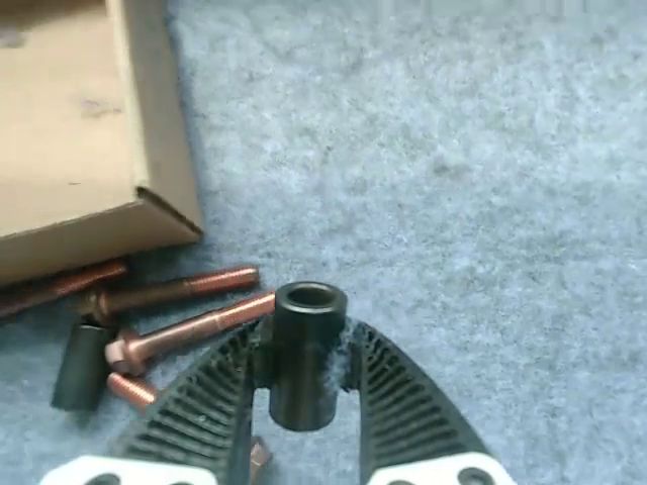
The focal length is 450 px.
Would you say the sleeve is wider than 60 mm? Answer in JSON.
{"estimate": false}
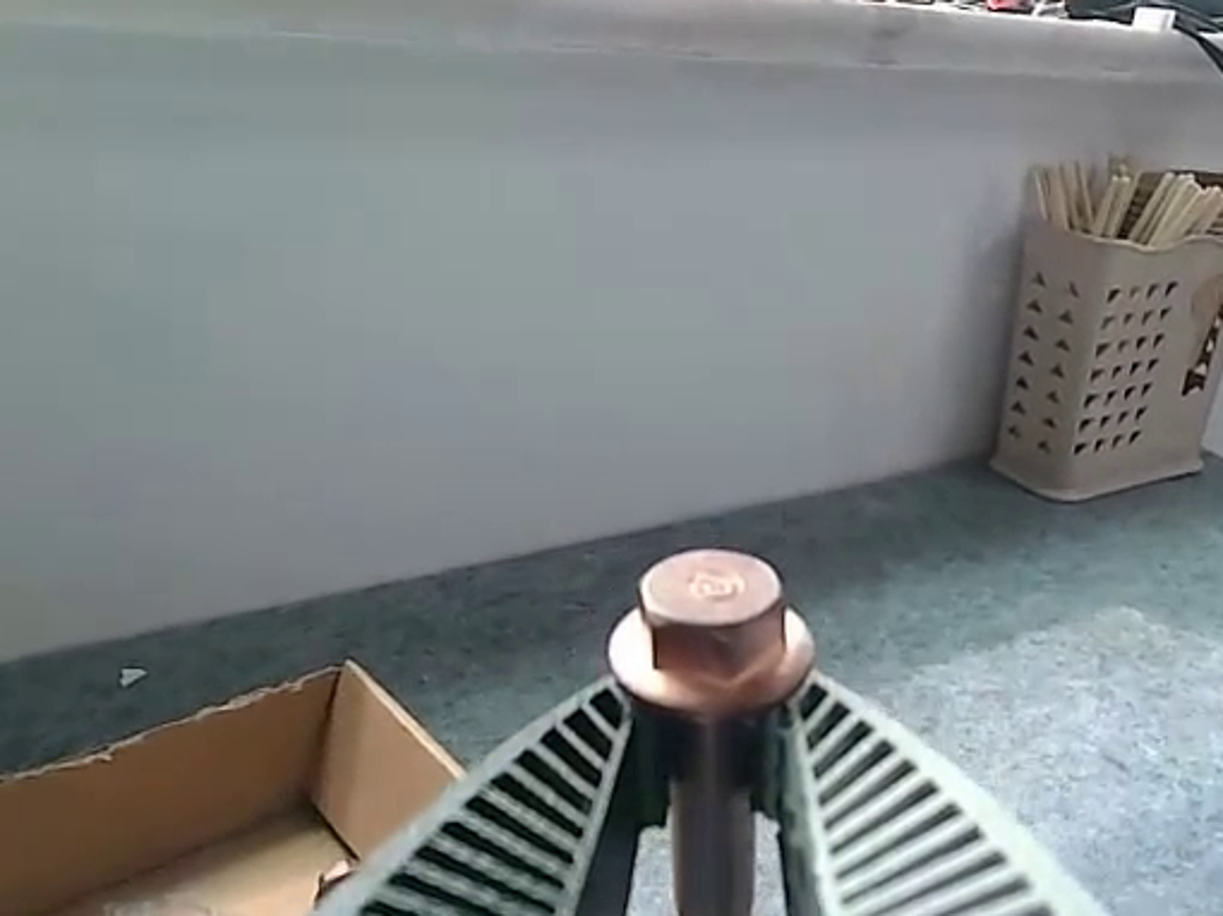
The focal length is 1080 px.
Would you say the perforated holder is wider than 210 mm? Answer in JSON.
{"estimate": false}
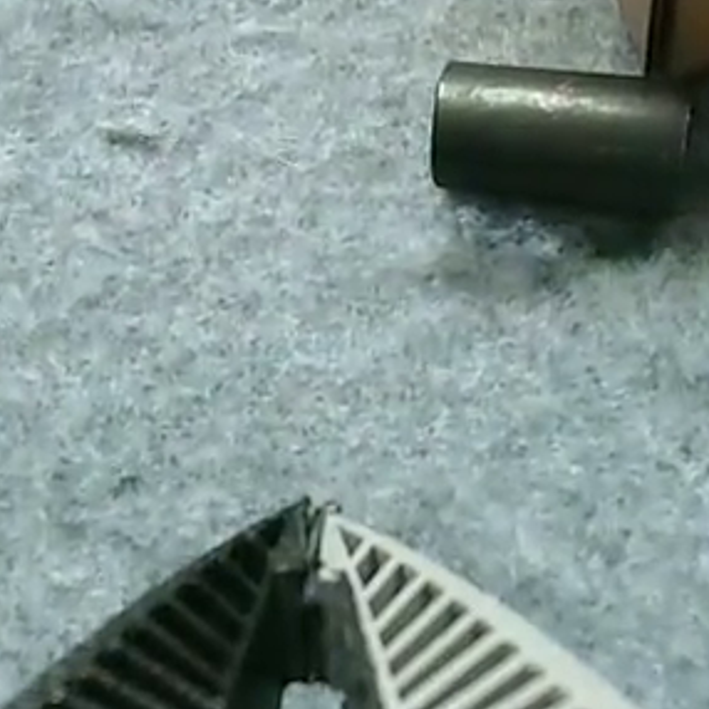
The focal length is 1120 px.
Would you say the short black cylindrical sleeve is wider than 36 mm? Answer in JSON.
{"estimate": false}
